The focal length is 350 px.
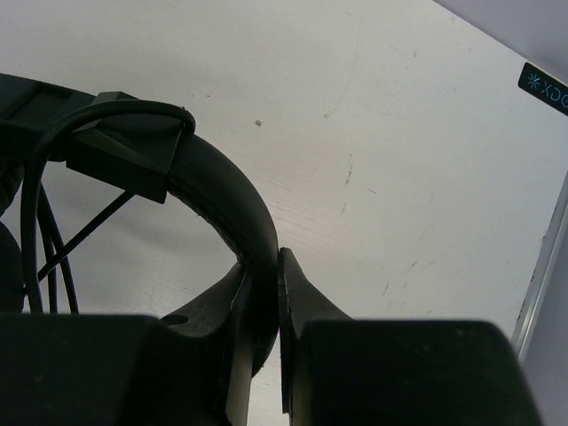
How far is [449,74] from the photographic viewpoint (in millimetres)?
403

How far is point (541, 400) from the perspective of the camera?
30 millimetres

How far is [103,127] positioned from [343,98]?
0.325 metres

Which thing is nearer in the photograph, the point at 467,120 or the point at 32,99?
the point at 32,99

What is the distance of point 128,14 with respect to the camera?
1.070 ft

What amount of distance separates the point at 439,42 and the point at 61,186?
0.432m

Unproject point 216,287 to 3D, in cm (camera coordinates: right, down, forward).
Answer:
(-2.1, 2.1, 10.6)

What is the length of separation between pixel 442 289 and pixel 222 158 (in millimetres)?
384

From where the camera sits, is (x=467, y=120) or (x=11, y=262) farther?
(x=467, y=120)

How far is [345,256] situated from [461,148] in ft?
0.627

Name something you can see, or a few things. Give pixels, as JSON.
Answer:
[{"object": "thin black cord", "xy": [35, 222]}]

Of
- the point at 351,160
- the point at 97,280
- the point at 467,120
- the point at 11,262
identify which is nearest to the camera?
the point at 11,262

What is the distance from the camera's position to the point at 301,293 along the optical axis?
0.102 meters

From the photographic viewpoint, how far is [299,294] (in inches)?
3.97

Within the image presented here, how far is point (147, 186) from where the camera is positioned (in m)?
0.091

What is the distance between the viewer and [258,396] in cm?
36.3

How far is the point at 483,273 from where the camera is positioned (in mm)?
420

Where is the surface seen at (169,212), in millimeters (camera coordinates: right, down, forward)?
(-112, -6, 339)
